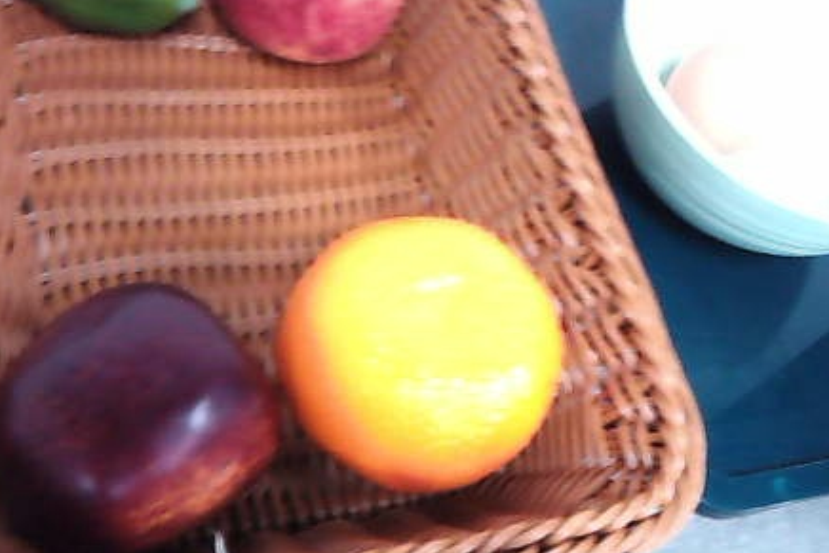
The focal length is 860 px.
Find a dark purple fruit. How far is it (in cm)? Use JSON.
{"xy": [132, 417], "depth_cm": 18.9}
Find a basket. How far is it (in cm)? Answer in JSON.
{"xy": [35, 164], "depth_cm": 27.2}
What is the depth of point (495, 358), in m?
0.215
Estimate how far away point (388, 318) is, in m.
0.215
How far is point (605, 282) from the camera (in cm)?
25.0
